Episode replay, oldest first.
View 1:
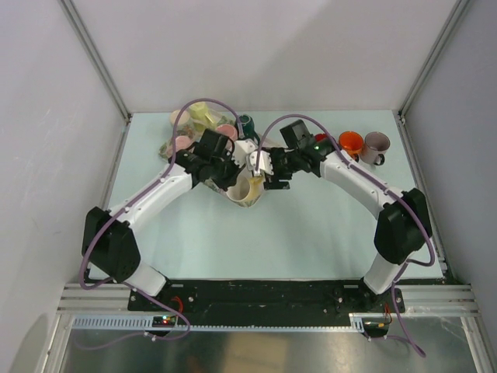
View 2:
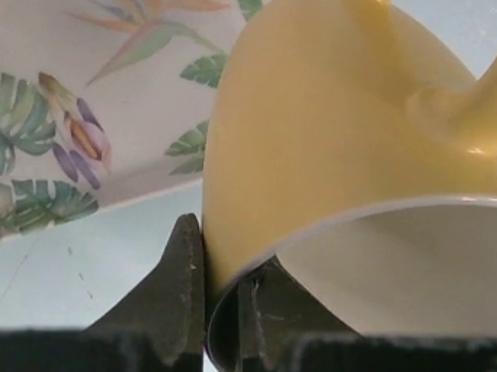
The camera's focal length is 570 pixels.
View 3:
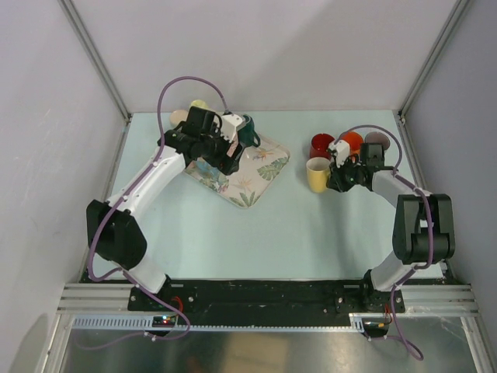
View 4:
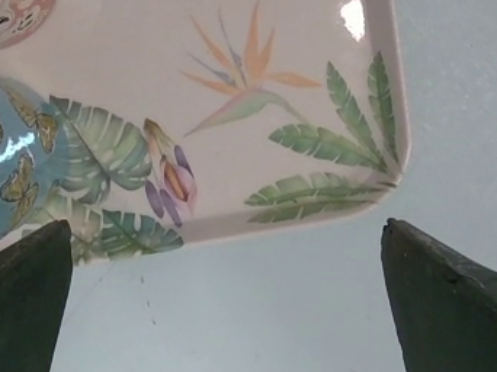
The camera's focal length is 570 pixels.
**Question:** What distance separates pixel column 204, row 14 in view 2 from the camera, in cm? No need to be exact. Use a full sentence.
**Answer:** The camera sees pixel column 204, row 14 in view 2 at a depth of 27 centimetres.

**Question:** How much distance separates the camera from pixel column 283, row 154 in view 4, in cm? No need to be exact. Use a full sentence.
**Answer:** The camera sees pixel column 283, row 154 in view 4 at a depth of 33 centimetres.

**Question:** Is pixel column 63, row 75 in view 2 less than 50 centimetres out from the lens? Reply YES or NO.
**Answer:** YES

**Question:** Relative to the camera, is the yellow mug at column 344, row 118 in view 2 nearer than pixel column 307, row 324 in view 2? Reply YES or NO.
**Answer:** NO

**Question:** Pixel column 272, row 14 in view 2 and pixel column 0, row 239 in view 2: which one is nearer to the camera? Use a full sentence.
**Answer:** Of pixel column 0, row 239 in view 2 and pixel column 272, row 14 in view 2, the one nearer the lens is pixel column 272, row 14 in view 2.

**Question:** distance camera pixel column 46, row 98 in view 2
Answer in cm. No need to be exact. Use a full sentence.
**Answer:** The camera's distance to pixel column 46, row 98 in view 2 comes out to 28 centimetres.

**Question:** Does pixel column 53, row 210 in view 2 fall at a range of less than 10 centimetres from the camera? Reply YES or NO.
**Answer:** NO

